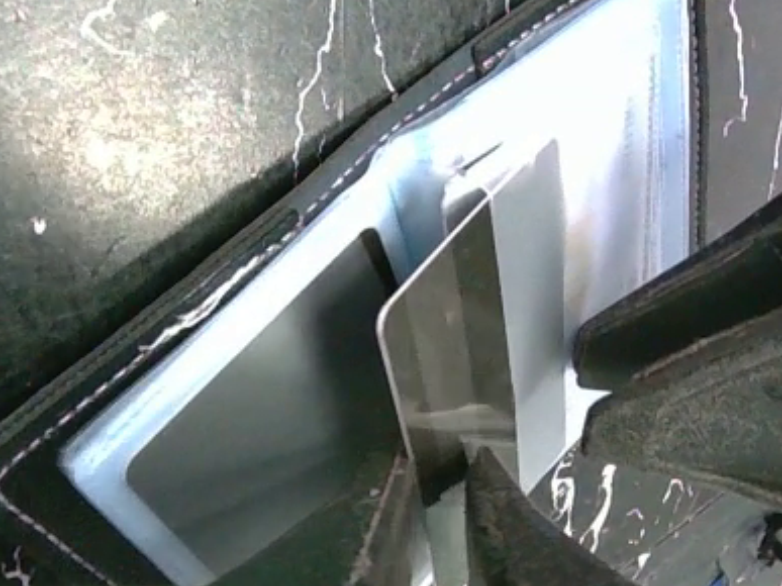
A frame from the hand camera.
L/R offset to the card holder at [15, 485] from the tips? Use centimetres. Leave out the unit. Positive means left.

+5.8

